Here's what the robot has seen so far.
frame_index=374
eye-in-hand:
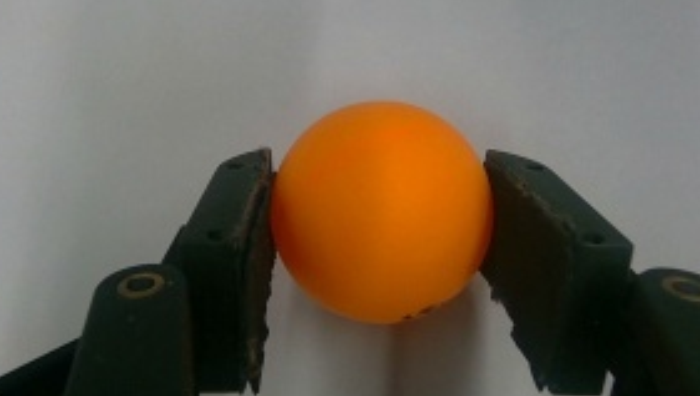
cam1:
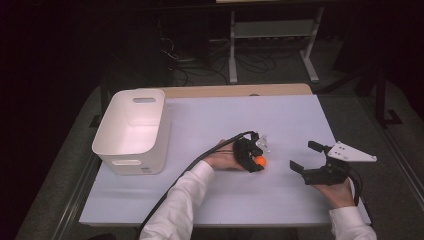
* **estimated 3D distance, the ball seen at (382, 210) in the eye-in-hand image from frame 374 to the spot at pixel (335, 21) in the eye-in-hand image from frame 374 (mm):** 80
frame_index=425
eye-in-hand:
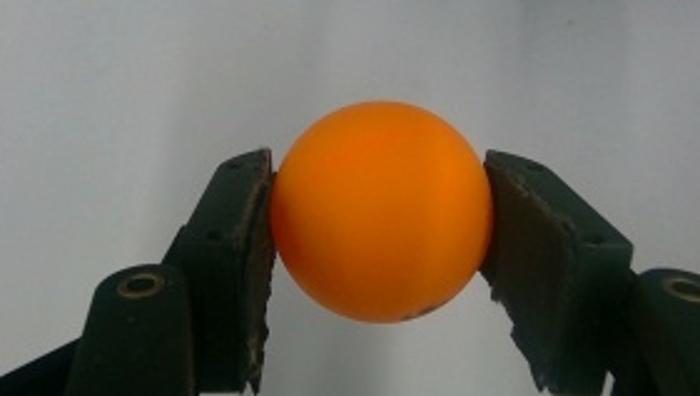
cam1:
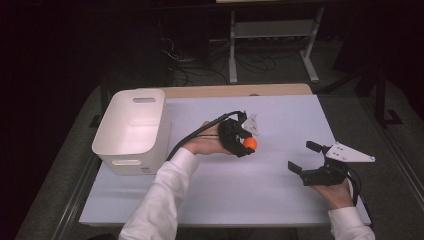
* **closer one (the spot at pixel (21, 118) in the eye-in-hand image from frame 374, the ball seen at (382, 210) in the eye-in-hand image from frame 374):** ball seen at (382, 210) in the eye-in-hand image from frame 374
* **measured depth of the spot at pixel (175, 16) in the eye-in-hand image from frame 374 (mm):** 140
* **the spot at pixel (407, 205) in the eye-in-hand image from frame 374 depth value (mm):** 73
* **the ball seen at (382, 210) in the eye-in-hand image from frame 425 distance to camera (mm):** 75
